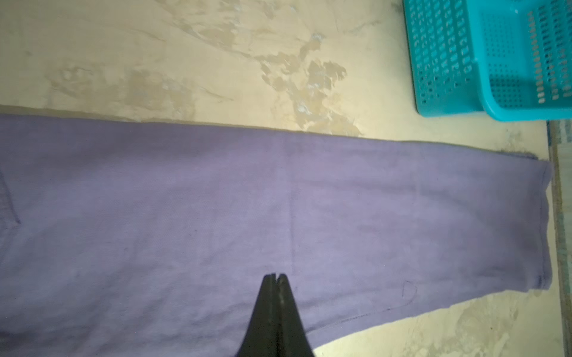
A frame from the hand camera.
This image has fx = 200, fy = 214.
(1) the depth at the spot at (317, 264), in mm? Use a full sentence.
Solution: Along the camera's viewing axis, the spot at (317, 264) is 257 millimeters out.
(2) Which has the lower depth value, the spot at (261, 97) or the spot at (274, 298)? Use a full sentence.
Solution: Of the spot at (261, 97) and the spot at (274, 298), nearest the camera position is the spot at (274, 298).
(3) Looking at this photo, what's the depth of the spot at (372, 65), in mm? Use a full sentence.
Solution: The scene depth at the spot at (372, 65) is 300 millimeters.
(4) Is the spot at (279, 318) further away from the camera than the spot at (179, 92)?
Solution: no
(5) depth from camera for the spot at (384, 277)
(in mm) Use a full sentence.
Solution: The spot at (384, 277) has a depth from the camera of 281 millimeters.
(6) What is the distance between the spot at (179, 92) and the spot at (261, 97), measured point to point, in mm? Use a full sentence.
Solution: A straight line from the spot at (179, 92) to the spot at (261, 97) would be 95 millimeters long.
